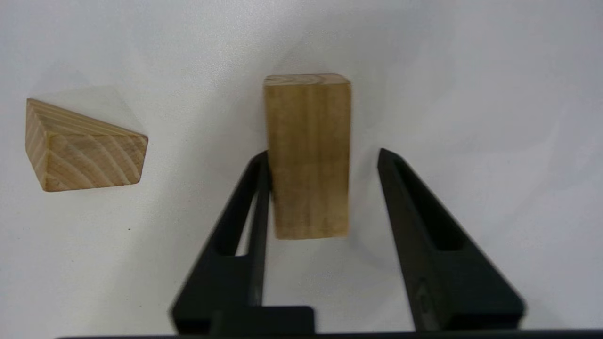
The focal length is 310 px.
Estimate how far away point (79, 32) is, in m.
0.114
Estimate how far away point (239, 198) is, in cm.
11.1
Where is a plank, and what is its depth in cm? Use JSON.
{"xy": [306, 98], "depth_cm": 11.1}
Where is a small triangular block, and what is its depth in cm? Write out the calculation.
Location: (86, 153)
Endpoints: (67, 189), (90, 117)
Size in pixels = √((90 − 67)² + (189 − 117)²) = 76 px
Physical size ≈ 3.0 cm
Depth = focal length × physical size ÷ size in pixels = 310 × 3.0 ÷ 76 = 12.2 cm
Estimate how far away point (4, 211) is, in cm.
14.3
